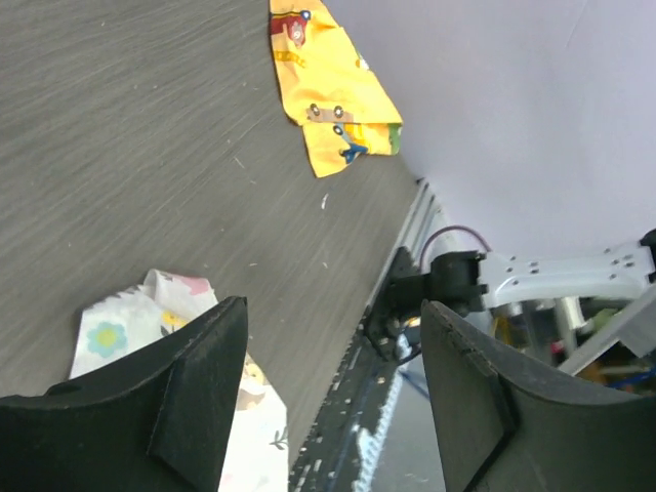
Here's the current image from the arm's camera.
In this image, the depth of the surface at (419, 403) is roughly 0.68 meters.
The distance from the camera to the surface at (219, 367) is 0.11 meters.
A straight line from the surface at (49, 262) to the surface at (173, 444) would be 0.29 meters long.
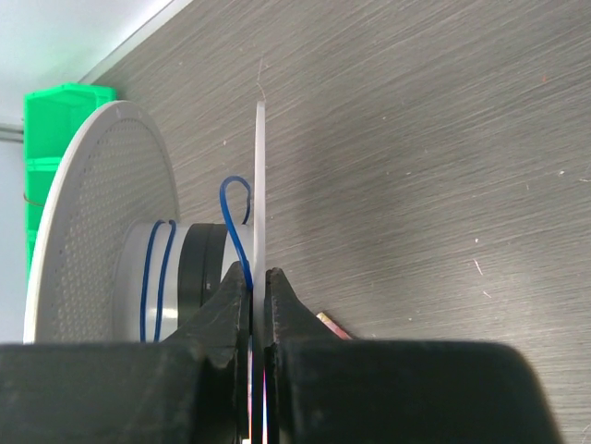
In this image, the depth of the surface at (320, 203) is roughly 0.47 meters.
The distance from the camera to the surface at (536, 69) is 0.36 meters.
A straight line from the surface at (536, 69) to the surface at (351, 316) would be 0.29 meters long.
